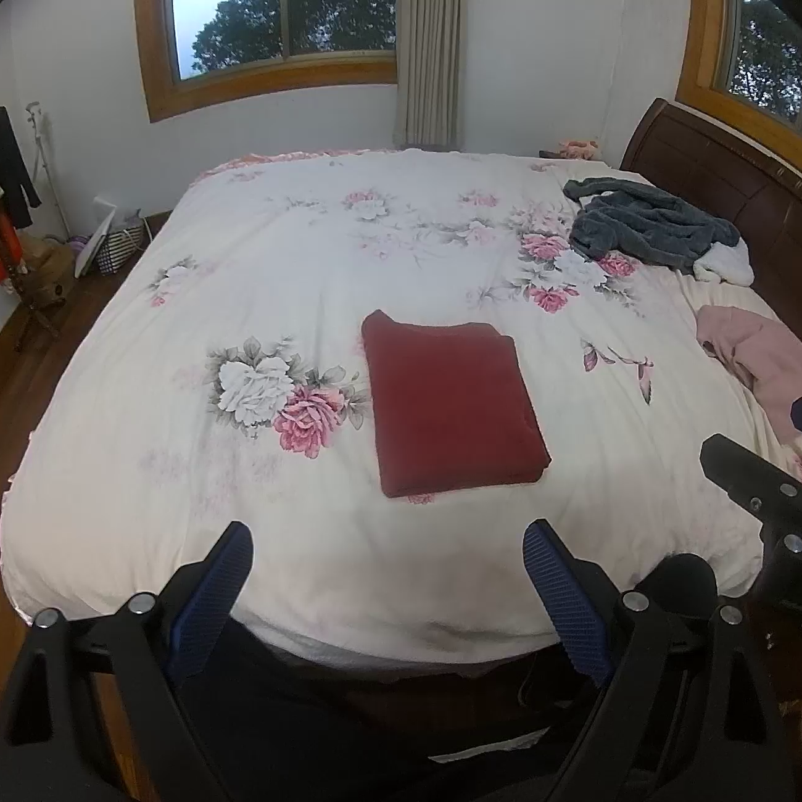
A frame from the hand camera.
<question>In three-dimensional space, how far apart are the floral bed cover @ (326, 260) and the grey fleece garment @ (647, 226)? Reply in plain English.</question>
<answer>The distance from the floral bed cover @ (326, 260) to the grey fleece garment @ (647, 226) is 36.6 in.</answer>
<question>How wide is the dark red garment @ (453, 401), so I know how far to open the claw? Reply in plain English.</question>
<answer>The dark red garment @ (453, 401) is roughly 9.3 in across.</answer>
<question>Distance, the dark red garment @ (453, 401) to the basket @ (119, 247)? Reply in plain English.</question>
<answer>The dark red garment @ (453, 401) and the basket @ (119, 247) sit about 88.6 in from each other.</answer>
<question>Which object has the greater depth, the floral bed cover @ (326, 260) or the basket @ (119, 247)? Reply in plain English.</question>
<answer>Out of the floral bed cover @ (326, 260) and the basket @ (119, 247), the one further from the camera is the basket.</answer>
